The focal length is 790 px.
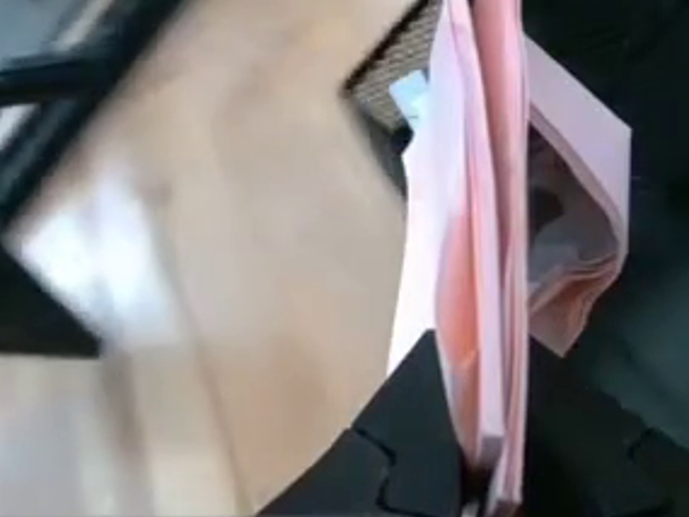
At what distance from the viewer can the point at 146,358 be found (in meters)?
0.37

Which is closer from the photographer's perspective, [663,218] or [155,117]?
[663,218]

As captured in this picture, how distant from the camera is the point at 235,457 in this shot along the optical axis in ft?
0.97

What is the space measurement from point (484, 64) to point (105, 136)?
18.16 inches

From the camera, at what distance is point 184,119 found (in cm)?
44.3

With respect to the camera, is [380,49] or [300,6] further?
[300,6]

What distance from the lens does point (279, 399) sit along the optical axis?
293 mm

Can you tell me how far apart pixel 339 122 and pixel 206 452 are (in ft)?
0.48

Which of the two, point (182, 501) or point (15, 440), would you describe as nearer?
point (182, 501)

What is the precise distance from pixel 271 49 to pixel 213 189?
0.265 feet

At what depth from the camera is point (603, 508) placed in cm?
6.0

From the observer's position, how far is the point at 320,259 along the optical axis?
0.31 metres

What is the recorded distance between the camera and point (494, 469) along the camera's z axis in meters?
0.07

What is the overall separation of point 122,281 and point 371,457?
1.208 ft

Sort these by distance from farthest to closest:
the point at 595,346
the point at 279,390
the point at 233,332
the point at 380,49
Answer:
1. the point at 233,332
2. the point at 279,390
3. the point at 380,49
4. the point at 595,346

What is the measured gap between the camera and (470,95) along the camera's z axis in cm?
8.7

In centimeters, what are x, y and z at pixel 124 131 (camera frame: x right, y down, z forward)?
(-13.7, -8.0, 49.5)

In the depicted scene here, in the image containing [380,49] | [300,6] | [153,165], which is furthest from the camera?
[153,165]

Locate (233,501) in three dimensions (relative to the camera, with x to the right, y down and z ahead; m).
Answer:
(-0.040, 0.087, 0.288)

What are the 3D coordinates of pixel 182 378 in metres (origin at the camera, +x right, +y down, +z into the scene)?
(-0.069, 0.051, 0.342)

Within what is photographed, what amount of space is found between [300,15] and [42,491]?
10.46 inches

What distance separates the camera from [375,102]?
27.4cm

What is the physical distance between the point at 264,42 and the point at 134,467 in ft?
0.73
